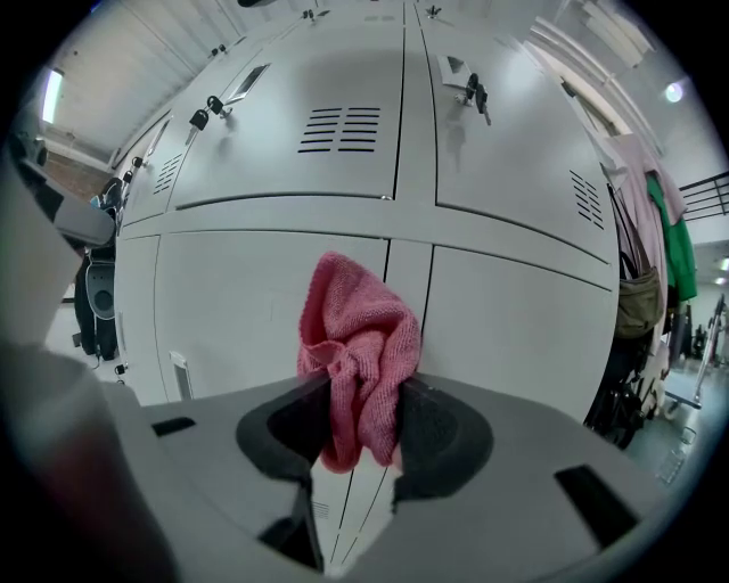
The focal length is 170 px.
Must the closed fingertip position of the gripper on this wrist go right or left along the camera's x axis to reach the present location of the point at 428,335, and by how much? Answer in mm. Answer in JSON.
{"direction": "right", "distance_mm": 52}

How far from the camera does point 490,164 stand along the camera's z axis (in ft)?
0.358

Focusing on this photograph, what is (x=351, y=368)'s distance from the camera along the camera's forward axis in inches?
3.51

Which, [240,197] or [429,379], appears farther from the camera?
[240,197]

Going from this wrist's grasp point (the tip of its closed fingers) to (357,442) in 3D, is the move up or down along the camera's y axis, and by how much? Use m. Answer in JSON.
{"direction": "down", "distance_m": 0.046}

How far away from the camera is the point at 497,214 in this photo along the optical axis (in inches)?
4.33

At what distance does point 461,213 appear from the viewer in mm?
112

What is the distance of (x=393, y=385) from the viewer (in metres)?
0.084

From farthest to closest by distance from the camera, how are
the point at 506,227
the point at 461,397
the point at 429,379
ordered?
the point at 506,227 → the point at 429,379 → the point at 461,397

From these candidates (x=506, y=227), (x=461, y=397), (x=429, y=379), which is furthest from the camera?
(x=506, y=227)

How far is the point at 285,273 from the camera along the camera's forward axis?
0.122 m

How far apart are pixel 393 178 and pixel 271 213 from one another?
100 millimetres

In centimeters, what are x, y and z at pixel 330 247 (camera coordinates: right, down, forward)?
(-2.4, -2.9, 11.9)

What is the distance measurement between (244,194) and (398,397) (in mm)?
198

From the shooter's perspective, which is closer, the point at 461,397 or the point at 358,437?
the point at 461,397

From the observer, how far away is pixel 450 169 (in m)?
0.112

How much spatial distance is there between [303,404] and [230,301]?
0.114 meters

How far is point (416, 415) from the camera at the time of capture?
0.239 feet

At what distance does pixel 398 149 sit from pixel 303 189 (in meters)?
0.083

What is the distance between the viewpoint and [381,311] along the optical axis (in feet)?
0.331

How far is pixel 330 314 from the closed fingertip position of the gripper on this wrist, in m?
0.039

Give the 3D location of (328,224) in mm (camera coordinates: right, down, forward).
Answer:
(-27, -47, 119)

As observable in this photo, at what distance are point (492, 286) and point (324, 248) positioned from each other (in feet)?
0.417

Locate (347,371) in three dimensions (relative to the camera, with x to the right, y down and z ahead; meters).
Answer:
(-0.009, 0.045, 0.088)

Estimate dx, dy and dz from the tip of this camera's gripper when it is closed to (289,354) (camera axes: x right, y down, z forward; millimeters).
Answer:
(-51, -2, 15)

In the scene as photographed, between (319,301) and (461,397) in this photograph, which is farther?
(319,301)

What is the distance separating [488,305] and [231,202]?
23.5 centimetres
